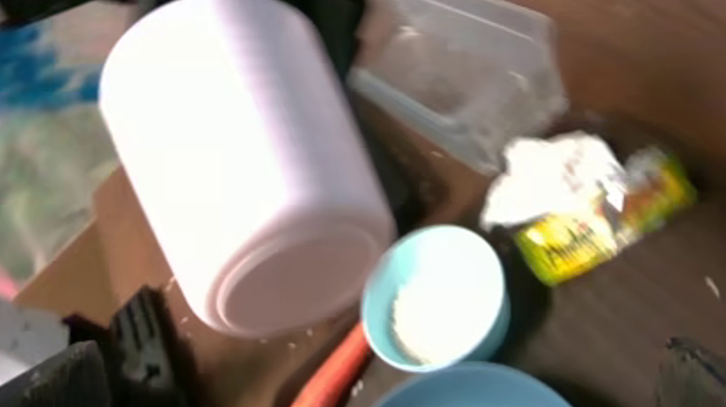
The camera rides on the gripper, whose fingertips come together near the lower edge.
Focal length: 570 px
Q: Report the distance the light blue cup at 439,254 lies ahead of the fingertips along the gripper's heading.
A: About 33.7cm
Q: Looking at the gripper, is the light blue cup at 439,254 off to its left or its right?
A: Right
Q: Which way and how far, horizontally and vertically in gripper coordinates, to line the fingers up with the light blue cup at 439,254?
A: 4.2cm to the right, then 18.3cm down
